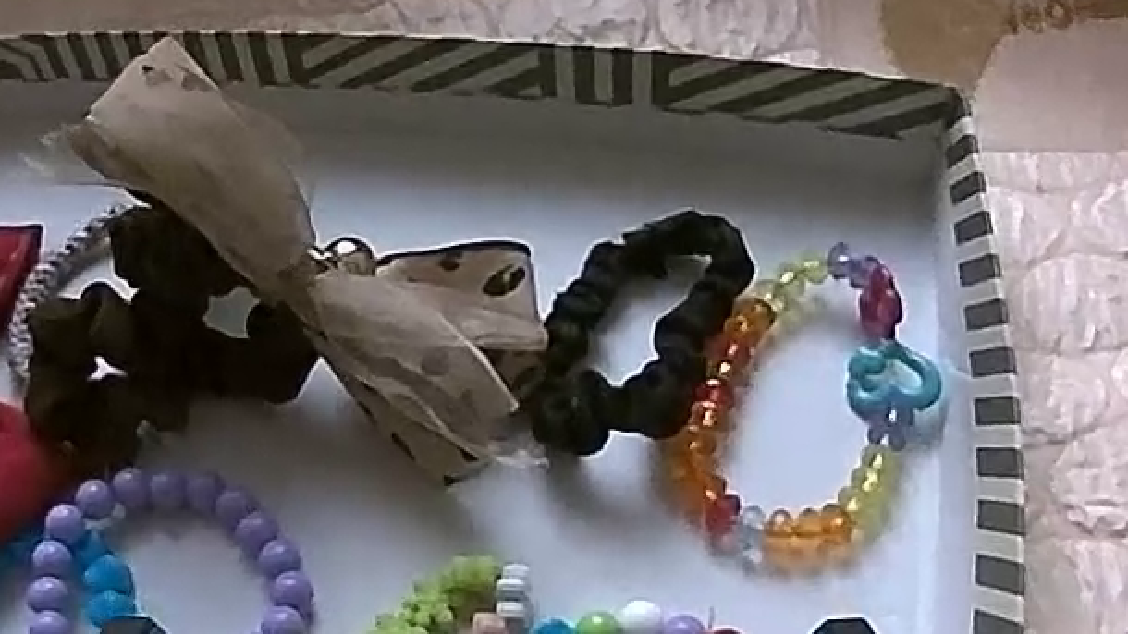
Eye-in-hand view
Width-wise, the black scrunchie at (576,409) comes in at 1.5 inches.
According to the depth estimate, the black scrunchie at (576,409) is 9.5 inches from the camera.
